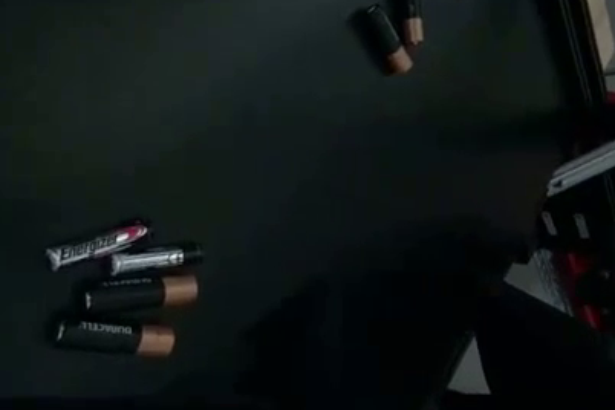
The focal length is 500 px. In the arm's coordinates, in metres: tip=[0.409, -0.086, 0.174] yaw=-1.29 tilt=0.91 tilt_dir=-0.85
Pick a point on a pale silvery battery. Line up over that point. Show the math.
Pale silvery battery: pixel (165, 257)
Going straight down, the gripper lands at: (105, 253)
Offset right in the picture ≈ 0.027 m
Offset up in the picture ≈ -0.004 m
Picture right, in the arm's axes = (cos(yaw), sin(yaw)) = (cos(-1.29), sin(-1.29)) = (0.277, -0.961)
Picture up, in the arm's axes = (-sin(yaw), cos(yaw)) = (0.961, 0.277)
Move = offset right · picture right + offset up · picture up = 0.027 · (0.277, -0.961) + (-0.004) · (0.961, 0.277) = (0.004, -0.027) m
Target = tip + move = (0.409, -0.086) + (0.004, -0.027) = (0.413, -0.113) m
Length of the move = √(0.004² + (-0.027)²) = 0.027 m
Lined up before the move (within 0.02 m)? 0.027 ≥ 0.02, so no
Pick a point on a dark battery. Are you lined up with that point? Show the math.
Dark battery: pixel (132, 294)
Going straight down, the gripper lands at: (105, 253)
Offset right in the picture ≈ 0.011 m
Offset up in the picture ≈ -0.019 m
Picture right, in the arm's axes = (cos(yaw), sin(yaw)) = (cos(-1.29), sin(-1.29)) = (0.277, -0.961)
Picture up, in the arm's axes = (-sin(yaw), cos(yaw)) = (0.961, 0.277)
Move = offset right · picture right + offset up · picture up = 0.011 · (0.277, -0.961) + (-0.019) · (0.961, 0.277) = (-0.015, -0.016) m
Target = tip + move = (0.409, -0.086) + (-0.015, -0.016) = (0.394, -0.102) m
Length of the move = √((-0.015)² + (-0.016)²) = 0.022 m
Lined up (within 0.02 m)? 0.022 ≥ 0.02, so no
